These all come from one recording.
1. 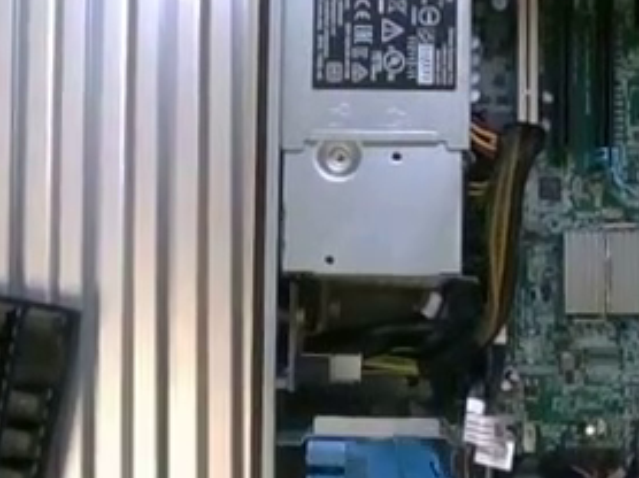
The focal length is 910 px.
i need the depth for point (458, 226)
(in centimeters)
31.2

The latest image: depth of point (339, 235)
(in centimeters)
31.3

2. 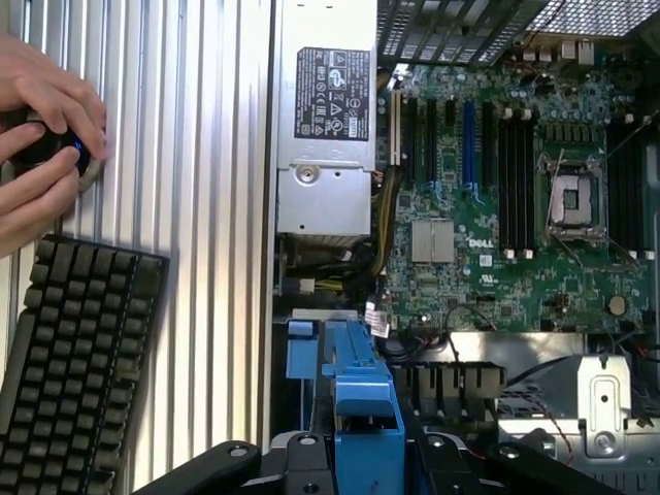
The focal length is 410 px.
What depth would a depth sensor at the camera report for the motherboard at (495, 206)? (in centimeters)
42.7

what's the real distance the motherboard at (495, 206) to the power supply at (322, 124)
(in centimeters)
24.1

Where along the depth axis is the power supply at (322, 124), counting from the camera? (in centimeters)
27.2

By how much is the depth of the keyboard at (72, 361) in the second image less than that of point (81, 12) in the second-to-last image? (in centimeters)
12.2

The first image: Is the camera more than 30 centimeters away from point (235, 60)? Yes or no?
yes

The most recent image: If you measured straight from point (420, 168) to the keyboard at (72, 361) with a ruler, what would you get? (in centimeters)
39.0

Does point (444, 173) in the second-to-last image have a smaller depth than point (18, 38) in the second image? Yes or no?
yes

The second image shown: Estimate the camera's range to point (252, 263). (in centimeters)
43.2

